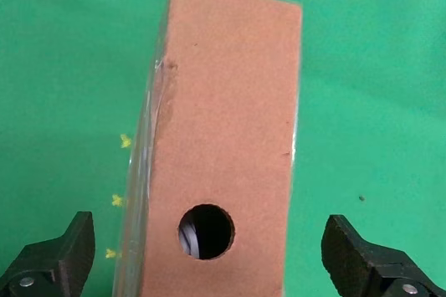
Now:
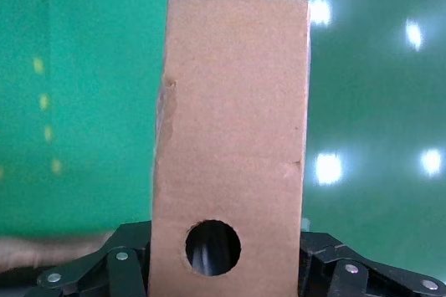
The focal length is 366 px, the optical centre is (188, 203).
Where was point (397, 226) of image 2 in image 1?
out of view
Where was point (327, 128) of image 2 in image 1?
out of view
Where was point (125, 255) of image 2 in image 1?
on the gripper
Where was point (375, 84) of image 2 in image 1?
out of view
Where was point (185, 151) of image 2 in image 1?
moved
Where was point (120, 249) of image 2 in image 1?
on the gripper
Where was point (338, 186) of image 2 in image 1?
out of view
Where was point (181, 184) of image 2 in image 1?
moved
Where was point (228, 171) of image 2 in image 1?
moved
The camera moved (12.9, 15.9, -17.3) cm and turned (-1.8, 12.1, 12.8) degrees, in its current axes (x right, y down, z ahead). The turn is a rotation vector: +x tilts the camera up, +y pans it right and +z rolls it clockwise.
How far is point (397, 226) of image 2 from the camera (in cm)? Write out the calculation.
Same point in image 1: out of view, so can't triangulate
Depth ≈ 74.0 cm
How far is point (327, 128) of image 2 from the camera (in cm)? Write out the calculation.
Same point in image 1: out of view, so can't triangulate
Depth ≈ 70.4 cm
